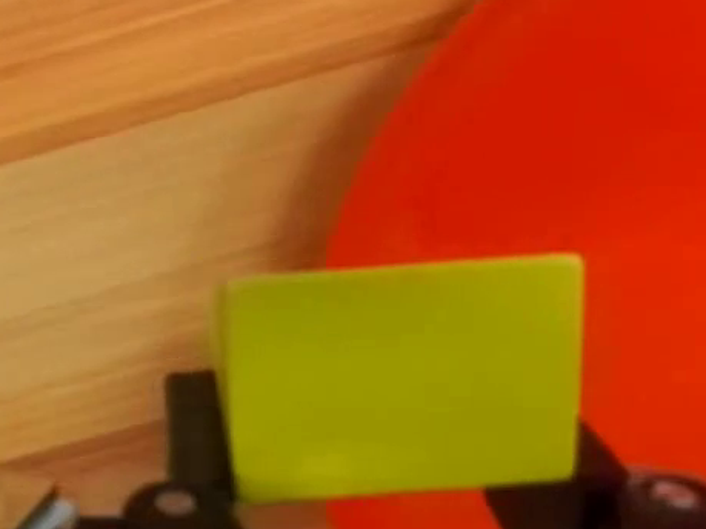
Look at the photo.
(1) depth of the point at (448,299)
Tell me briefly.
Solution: Around 13.9 centimeters.
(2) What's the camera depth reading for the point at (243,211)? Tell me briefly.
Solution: The point at (243,211) sits about 22.4 centimeters away.
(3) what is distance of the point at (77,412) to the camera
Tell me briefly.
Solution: Looks like 23.1 centimeters.
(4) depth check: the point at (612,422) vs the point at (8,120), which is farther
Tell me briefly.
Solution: The point at (612,422) is further.
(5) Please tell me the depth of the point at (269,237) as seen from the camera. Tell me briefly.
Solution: Maybe 22.7 centimeters.
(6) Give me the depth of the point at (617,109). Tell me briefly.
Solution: Looks like 22.8 centimeters.
